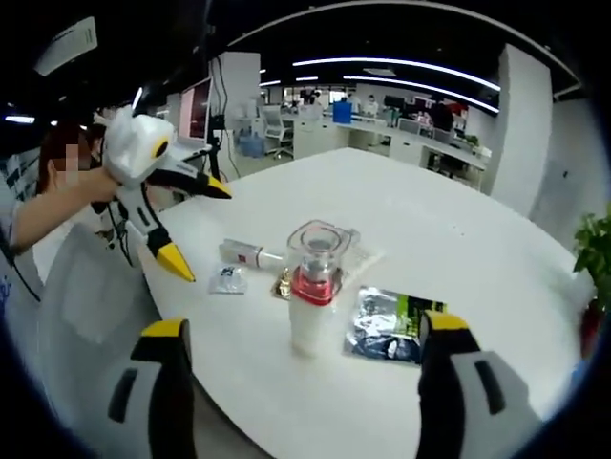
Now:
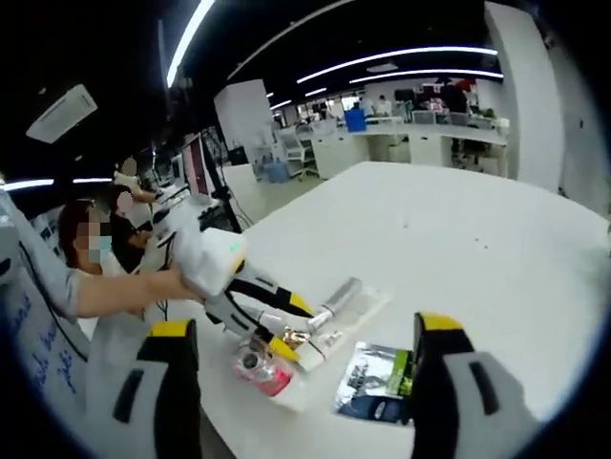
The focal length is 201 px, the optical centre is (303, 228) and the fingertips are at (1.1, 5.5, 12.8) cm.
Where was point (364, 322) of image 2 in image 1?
[366, 267]
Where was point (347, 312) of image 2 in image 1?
[351, 255]
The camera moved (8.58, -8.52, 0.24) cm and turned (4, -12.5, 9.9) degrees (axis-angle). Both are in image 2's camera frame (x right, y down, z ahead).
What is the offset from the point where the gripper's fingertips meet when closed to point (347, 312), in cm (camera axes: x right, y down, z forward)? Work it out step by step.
In image 1: (351, 255)
Lens distortion: small
Without the rotation = (351, 255) rotated by (-4, 12.5, -9.9) degrees = (407, 259)
Parallax in x = 407 − 347 = 60 px
Pixels from centre = 407 − 303 = 104 px
Depth = (focal length × move right − pixels from centre × move ahead) / parallax = (201 × 8.58 − 104 × 0.24) / 60 = (1724.58 − 24.96) / 60 = 1699.62 / 60 = 28.3 cm
Right of the camera ≈ 6.6 cm
Down from the camera ≈ 12.8 cm
From the fingertips = (right, down, depth) − fingertips = (6.6, 12.8, 28.3) − (1.1, 5.5, 12.8) = (5.5, 7.3, 15.5) cm
Is that point where the fingertips would close? no
